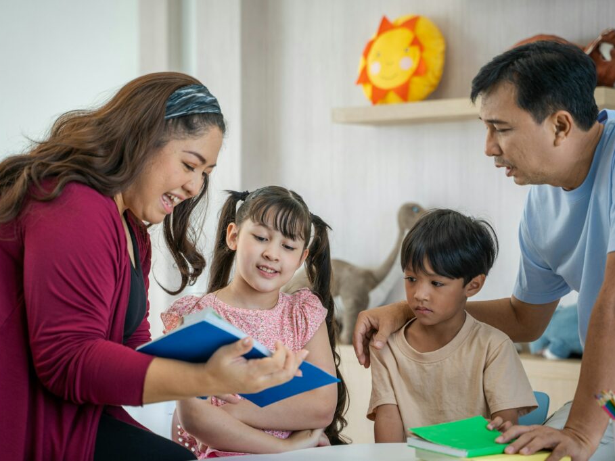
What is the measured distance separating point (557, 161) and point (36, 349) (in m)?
1.06

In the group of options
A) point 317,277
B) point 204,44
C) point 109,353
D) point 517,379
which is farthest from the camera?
point 204,44

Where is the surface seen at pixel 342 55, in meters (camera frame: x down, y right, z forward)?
(-0.73, 0.15, 3.36)

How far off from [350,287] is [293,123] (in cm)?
82

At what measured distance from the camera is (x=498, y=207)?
300cm

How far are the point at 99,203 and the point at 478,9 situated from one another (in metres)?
2.15

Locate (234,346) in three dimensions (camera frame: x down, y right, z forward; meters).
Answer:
(0.16, -0.10, 1.12)

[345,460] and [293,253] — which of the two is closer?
[345,460]

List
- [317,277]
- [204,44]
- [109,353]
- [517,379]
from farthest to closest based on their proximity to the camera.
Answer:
1. [204,44]
2. [317,277]
3. [517,379]
4. [109,353]

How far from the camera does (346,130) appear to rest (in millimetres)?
3364

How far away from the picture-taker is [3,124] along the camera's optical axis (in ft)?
13.3

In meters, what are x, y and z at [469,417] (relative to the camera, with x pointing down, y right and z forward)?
(0.39, 0.34, 1.69)

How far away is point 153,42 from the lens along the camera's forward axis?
3.54m

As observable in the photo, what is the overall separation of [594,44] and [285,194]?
4.36 feet

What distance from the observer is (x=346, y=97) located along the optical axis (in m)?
3.35

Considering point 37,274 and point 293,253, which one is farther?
point 293,253

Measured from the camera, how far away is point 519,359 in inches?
66.7

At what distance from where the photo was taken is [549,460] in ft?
4.00

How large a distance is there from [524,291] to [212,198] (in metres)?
1.77

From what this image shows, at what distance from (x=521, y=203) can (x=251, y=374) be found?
2.03 metres

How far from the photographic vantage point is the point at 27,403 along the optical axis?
1.26 meters

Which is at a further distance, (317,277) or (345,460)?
(317,277)

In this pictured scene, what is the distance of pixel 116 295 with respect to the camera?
133 cm
